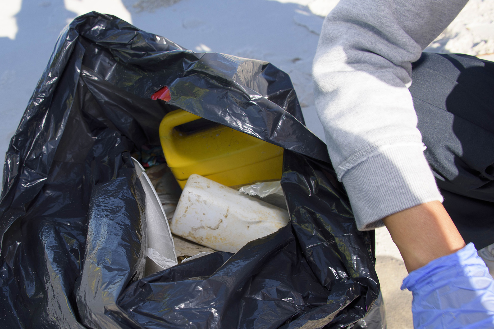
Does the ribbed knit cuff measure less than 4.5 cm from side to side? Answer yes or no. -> no
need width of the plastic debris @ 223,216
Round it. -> My estimate is 8 cm.
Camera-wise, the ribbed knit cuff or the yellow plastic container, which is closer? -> That would be the ribbed knit cuff.
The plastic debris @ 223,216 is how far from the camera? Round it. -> That's 51 cm.
